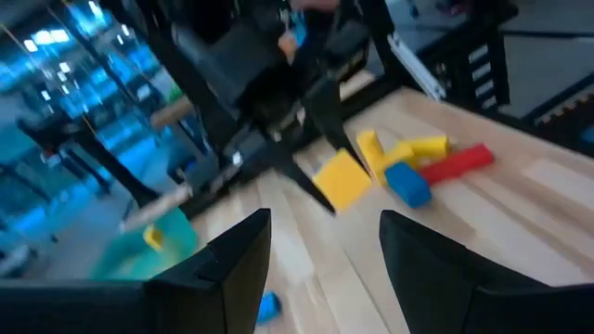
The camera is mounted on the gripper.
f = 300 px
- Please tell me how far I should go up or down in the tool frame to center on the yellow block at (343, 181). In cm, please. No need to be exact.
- You'd move 2 centimeters down.
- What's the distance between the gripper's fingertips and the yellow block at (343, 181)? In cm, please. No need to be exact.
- About 9 centimeters from the yellow block at (343, 181).
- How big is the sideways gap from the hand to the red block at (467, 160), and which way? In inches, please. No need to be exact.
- It's 8 inches right.
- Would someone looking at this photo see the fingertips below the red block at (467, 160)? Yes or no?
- Yes.
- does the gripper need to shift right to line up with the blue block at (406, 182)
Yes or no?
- yes
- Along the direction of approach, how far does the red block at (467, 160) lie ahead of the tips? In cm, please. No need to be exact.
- It's 26 centimeters.
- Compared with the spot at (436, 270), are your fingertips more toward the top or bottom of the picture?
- The fingertips are nearer the top of the picture than the spot at (436, 270).
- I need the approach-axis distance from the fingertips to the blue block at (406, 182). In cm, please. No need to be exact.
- 25 centimeters more.
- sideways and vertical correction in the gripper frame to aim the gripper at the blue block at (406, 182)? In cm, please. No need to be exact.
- You'd move 12 centimeters right and 9 centimeters down.
